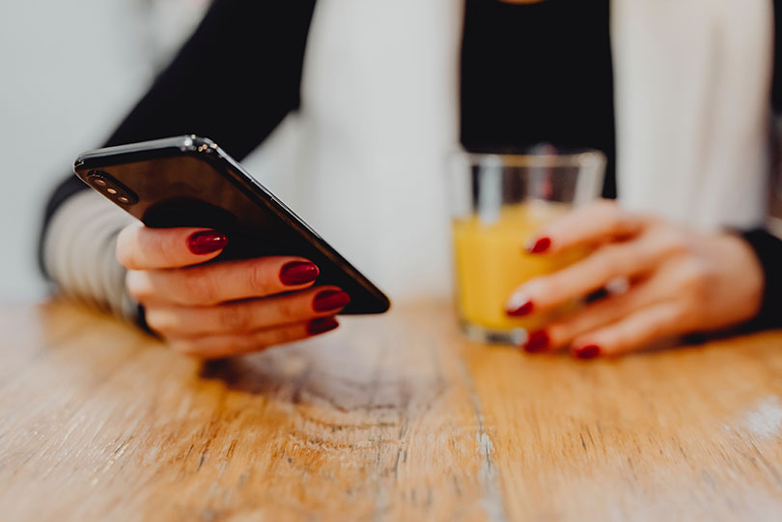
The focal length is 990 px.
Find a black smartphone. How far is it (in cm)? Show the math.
Pixel: (218, 205)
Edges: (85, 153), (389, 304)
Size in pixels = √((389 − 85)² + (304 − 153)²) = 339 px
Real size ≈ 12.8 cm
Depth = focal length × real size / size in pixels = 990 × 12.8 / 339 = 37.4 cm
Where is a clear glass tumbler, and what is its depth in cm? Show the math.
Pixel: (508, 227)
Edges: (471, 337), (543, 146)
Size in pixels = √((543 − 471)² + (337 − 146)²) = 204 px
Real size ≈ 10.4 cm
Depth = focal length × real size / size in pixels = 990 × 10.4 / 204 = 50.5 cm
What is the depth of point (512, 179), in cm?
49.8
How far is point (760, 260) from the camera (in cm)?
52.7
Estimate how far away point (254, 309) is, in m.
0.435
